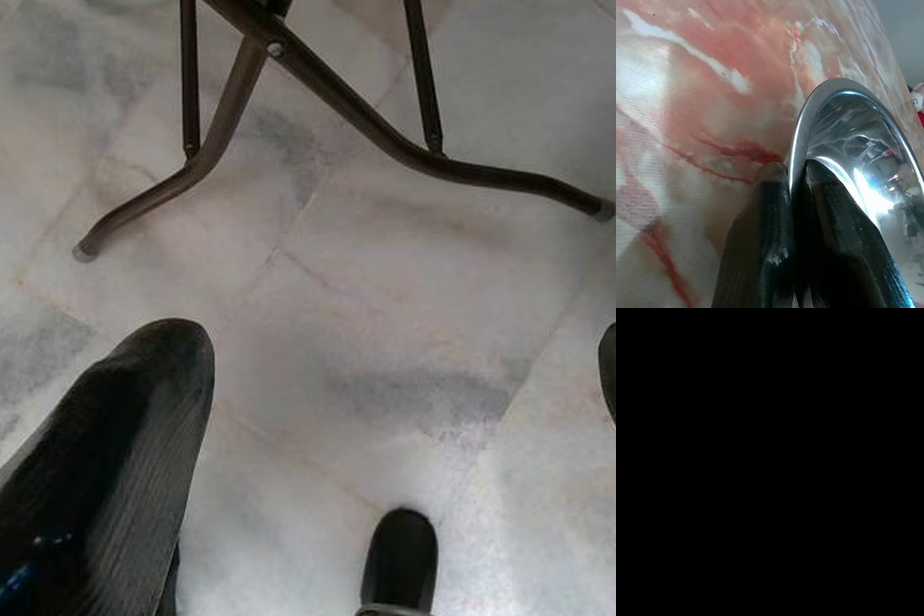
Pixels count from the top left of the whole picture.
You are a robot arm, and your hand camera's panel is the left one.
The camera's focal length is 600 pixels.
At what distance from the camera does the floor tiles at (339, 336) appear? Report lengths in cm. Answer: around 68.3 centimeters
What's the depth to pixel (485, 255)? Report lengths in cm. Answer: around 68.0 centimeters
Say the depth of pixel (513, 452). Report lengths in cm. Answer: around 62.8 centimeters
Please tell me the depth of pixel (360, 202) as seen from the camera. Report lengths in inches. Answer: around 28.2 inches
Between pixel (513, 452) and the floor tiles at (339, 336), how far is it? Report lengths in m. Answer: around 0.226 meters
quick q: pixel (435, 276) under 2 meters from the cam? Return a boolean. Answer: true
